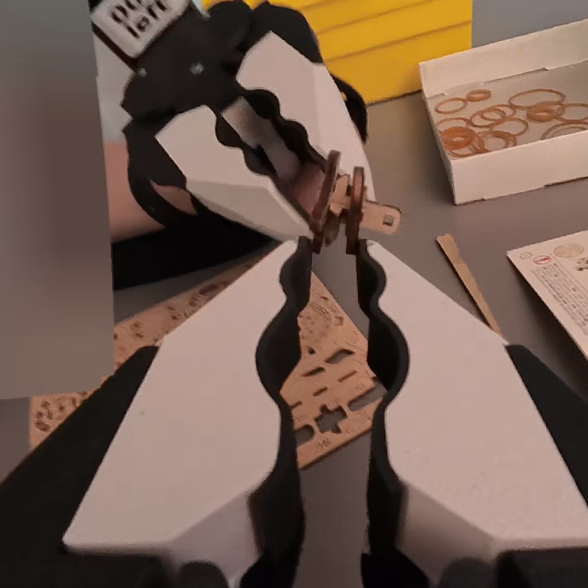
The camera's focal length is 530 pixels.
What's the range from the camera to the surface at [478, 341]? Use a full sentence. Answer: Along the camera's viewing axis, the surface at [478, 341] is 93 mm out.
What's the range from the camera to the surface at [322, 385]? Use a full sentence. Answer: Along the camera's viewing axis, the surface at [322, 385] is 262 mm out.
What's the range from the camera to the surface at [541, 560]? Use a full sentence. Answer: Along the camera's viewing axis, the surface at [541, 560] is 60 mm out.
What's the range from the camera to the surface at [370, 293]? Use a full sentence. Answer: Along the camera's viewing axis, the surface at [370, 293] is 125 mm out.
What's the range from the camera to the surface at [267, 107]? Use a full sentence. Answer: Along the camera's viewing axis, the surface at [267, 107] is 211 mm out.
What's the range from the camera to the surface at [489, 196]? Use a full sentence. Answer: Along the camera's viewing axis, the surface at [489, 196] is 333 mm out.
